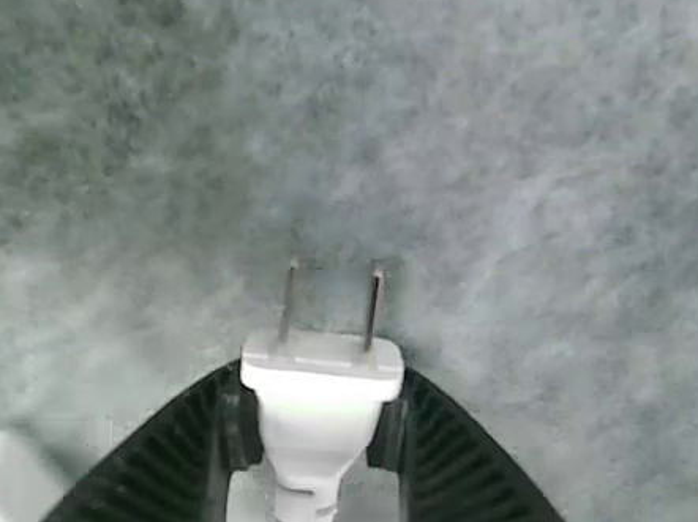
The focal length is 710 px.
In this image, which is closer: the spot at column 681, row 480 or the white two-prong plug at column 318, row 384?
Looks like the white two-prong plug at column 318, row 384.
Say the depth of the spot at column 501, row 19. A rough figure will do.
It's roughly 105 millimeters from the lens.
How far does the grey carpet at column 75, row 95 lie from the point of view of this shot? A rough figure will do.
The depth is 107 millimeters.
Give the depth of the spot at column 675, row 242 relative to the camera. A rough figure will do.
Depth: 120 millimeters.
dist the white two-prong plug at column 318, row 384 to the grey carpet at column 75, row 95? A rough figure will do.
Around 57 millimeters.
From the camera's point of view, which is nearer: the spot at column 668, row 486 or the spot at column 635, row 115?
The spot at column 635, row 115 is closer to the camera.
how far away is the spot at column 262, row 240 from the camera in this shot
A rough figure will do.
Around 117 millimeters.
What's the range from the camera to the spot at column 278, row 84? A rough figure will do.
Depth: 107 millimeters.
